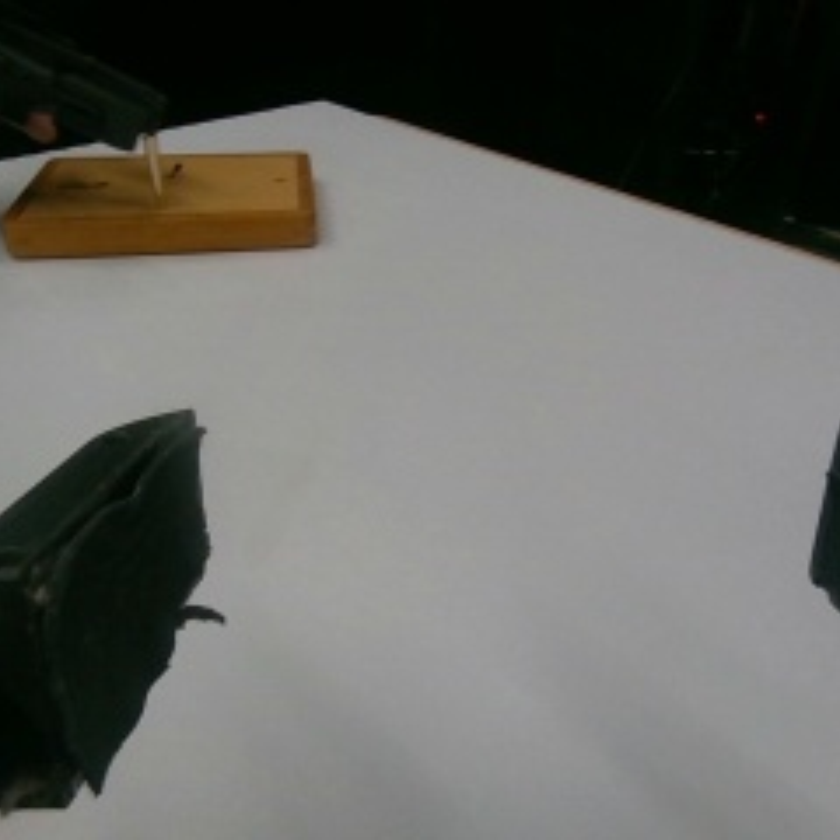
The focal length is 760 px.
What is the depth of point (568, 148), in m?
2.061
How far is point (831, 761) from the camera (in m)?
0.195
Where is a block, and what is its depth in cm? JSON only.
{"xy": [236, 204], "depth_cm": 44.0}
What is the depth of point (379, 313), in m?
0.384
